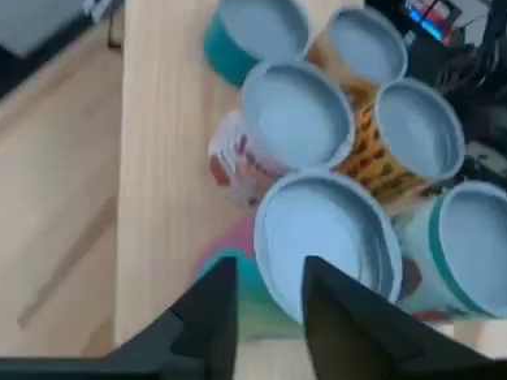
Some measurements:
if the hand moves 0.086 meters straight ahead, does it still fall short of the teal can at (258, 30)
Yes.
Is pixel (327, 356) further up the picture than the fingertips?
No.
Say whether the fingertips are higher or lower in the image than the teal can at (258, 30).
Lower.
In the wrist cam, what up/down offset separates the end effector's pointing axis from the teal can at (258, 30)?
Up: 0.064 meters.
